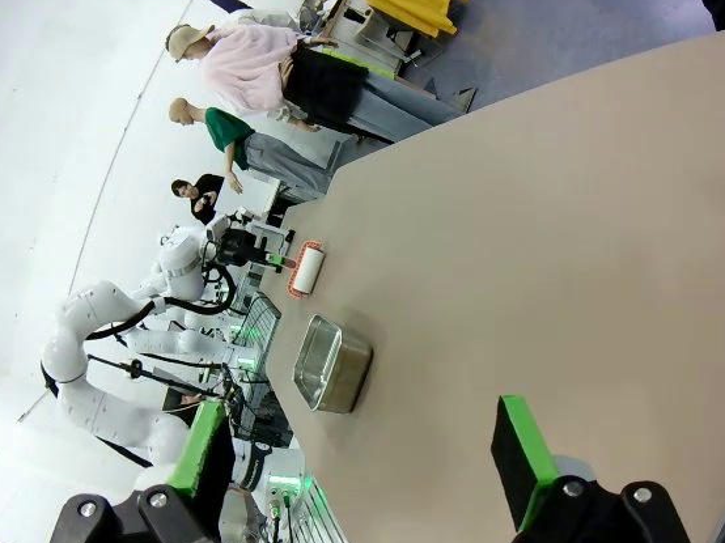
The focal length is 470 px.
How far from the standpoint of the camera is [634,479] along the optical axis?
0.247m

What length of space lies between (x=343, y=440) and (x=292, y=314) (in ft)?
1.845

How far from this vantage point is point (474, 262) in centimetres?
51.5

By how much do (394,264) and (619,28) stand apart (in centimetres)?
155.8

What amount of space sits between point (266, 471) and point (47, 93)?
5.015 metres

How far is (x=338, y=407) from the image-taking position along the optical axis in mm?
652

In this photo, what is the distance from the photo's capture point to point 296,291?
110.2 centimetres

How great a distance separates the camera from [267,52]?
2.009 meters

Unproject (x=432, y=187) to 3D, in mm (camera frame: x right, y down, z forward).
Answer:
(102, -123, 683)

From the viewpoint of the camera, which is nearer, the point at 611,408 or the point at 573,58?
the point at 611,408

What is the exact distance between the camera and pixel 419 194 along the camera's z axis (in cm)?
72.1

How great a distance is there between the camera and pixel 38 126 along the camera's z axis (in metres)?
4.101

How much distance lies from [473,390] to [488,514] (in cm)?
12.4

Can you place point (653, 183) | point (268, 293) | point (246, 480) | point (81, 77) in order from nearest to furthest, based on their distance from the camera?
1. point (653, 183)
2. point (246, 480)
3. point (268, 293)
4. point (81, 77)

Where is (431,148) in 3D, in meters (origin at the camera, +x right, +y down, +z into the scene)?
(0.109, -0.196, 0.737)

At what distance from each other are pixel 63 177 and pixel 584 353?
17.141 ft

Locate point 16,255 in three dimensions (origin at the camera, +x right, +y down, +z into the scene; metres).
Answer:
(-3.669, -0.197, 4.106)

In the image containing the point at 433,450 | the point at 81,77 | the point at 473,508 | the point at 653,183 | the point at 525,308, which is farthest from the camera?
the point at 81,77

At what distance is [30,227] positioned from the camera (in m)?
4.149

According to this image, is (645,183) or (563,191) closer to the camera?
(645,183)

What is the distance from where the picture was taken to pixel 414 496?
452 mm

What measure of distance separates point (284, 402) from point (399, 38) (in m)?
3.508

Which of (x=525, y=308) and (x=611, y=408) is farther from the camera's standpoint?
(x=525, y=308)
